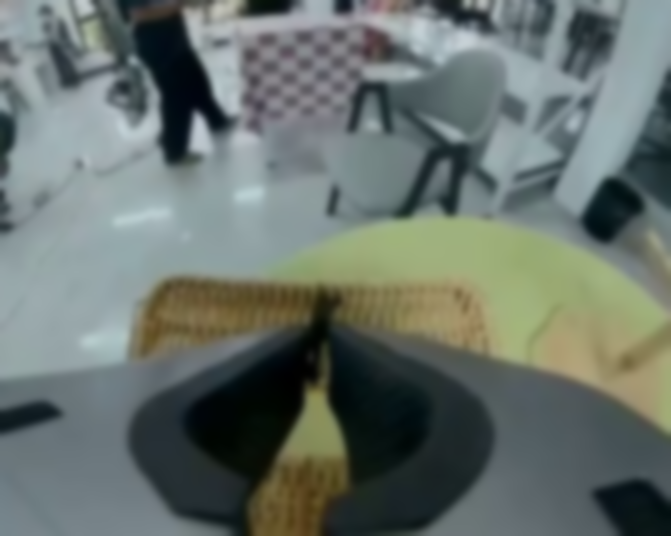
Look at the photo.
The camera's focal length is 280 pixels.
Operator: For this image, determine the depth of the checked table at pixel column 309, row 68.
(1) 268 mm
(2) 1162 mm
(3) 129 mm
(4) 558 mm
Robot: (2)
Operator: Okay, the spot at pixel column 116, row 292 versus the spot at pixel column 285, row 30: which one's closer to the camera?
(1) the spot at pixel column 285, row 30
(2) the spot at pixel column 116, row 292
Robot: (1)
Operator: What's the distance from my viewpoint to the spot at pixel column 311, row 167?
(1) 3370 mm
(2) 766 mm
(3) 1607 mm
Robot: (3)
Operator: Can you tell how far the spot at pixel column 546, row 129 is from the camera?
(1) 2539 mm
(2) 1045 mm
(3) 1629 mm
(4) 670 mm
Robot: (2)
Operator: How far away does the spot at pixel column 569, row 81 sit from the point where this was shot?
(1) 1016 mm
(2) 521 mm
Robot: (1)
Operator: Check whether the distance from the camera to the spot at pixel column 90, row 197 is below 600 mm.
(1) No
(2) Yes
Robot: (1)
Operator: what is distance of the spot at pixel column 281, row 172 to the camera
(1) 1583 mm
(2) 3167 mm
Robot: (1)
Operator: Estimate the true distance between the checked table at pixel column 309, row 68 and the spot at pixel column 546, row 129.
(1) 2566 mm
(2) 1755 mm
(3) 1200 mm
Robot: (3)
